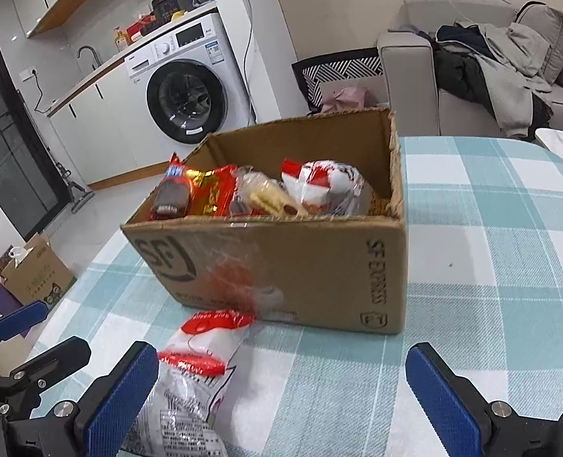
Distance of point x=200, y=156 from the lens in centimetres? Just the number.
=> 33.3
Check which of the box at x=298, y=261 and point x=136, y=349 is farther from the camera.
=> box at x=298, y=261
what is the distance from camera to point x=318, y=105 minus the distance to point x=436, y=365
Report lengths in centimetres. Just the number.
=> 194.8
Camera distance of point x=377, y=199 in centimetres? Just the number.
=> 32.6
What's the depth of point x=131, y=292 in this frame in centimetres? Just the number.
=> 34.7
